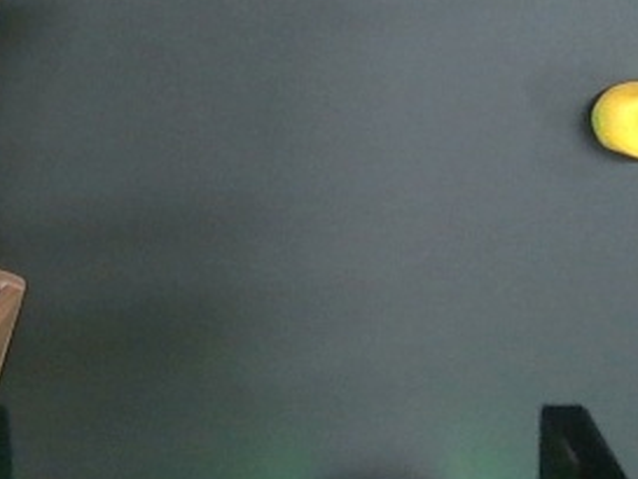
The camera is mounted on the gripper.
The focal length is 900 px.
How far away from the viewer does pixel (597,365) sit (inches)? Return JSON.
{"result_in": 30.5}
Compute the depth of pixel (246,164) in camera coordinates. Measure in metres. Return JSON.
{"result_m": 0.699}
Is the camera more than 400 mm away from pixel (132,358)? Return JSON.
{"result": true}
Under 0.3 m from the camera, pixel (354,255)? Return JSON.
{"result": false}
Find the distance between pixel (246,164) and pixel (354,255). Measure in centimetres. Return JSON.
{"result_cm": 11.4}
